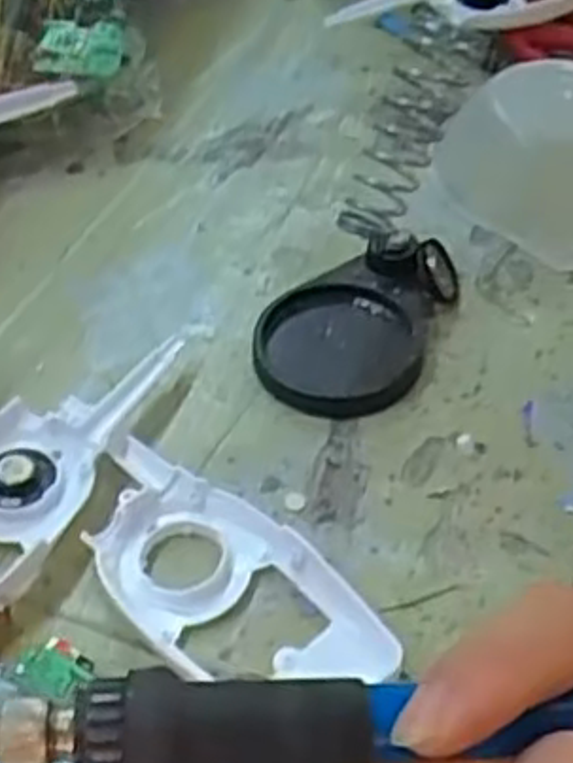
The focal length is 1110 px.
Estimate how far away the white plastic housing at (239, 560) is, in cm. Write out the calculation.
Edges: (115, 504), (396, 674)
True size: about 11.0 cm
Apparent size = sqrt((396 - 115)^2 + (674 - 504)^2) = 328 px
Distance from the camera = focal length * true size / apparent size = 1110 * 11.0 / 328 = 37.2 cm
